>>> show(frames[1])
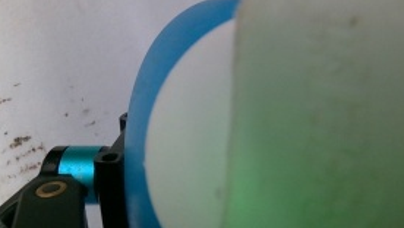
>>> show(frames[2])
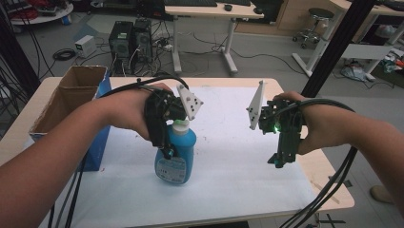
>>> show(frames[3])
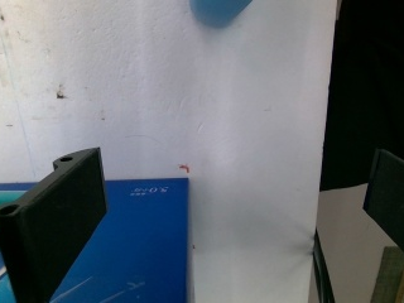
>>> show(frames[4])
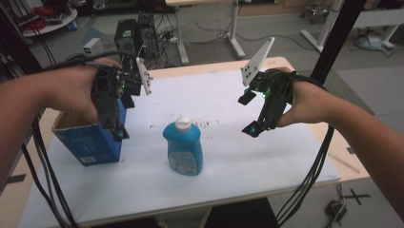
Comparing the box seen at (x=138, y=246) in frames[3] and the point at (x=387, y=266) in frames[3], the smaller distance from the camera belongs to the box seen at (x=138, y=246) in frames[3].
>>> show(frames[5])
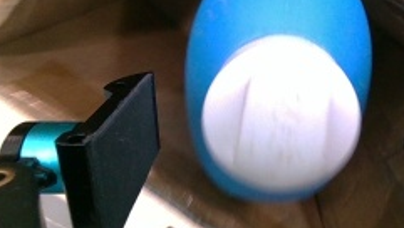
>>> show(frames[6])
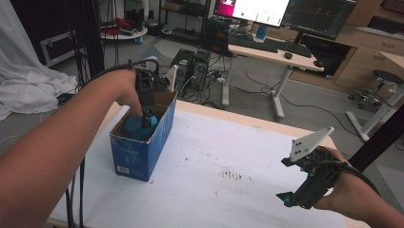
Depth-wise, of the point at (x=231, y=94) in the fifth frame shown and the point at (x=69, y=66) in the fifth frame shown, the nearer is the point at (x=231, y=94) in the fifth frame shown.
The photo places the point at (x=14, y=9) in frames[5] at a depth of 10.8 cm.
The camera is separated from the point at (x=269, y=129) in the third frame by 27.6 cm.
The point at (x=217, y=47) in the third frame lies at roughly 25.2 cm from the camera.
